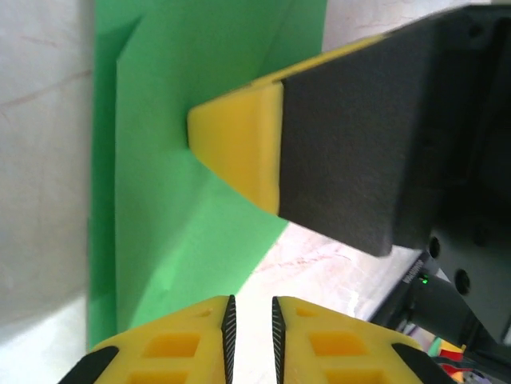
Please find the distance between the paper at pixel <172, 177> and the gripper's fingertips. Measure in millimeters. Format: JSON

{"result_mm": 50}

